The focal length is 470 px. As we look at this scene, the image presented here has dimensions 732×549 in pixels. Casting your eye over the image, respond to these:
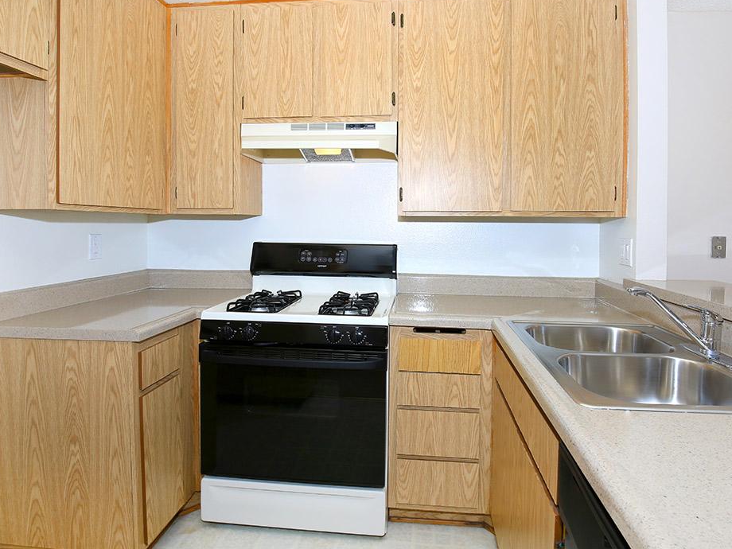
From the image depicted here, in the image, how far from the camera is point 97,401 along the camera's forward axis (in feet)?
5.46

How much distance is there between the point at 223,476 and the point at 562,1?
2.51 metres

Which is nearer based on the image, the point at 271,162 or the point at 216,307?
the point at 216,307

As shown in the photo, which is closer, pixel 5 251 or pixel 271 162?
pixel 5 251

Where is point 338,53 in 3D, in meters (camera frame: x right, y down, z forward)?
(-0.13, -1.02, 2.12)

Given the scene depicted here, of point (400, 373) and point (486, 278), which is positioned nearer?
point (400, 373)

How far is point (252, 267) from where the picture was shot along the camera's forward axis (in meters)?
2.48

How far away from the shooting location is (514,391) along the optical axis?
1498 mm

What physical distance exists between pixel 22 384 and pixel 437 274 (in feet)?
5.93

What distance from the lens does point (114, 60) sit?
1870 millimetres

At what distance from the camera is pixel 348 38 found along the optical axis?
2109 mm

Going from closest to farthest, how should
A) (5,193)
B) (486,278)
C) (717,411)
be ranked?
(717,411) < (5,193) < (486,278)

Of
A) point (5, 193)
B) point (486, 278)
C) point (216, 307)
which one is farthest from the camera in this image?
point (486, 278)

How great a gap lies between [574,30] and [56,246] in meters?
2.44

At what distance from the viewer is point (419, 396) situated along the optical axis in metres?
1.95

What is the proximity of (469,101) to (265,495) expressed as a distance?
6.25ft

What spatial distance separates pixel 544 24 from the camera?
2.01 meters

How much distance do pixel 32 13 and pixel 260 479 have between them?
186 centimetres

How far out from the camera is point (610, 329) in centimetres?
172

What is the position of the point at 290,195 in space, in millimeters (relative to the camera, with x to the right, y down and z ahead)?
(-412, -432, 2537)

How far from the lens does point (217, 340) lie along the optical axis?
1941 millimetres

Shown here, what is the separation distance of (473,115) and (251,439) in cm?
169

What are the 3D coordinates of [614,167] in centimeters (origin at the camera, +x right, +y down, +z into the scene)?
(110, -47, 202)
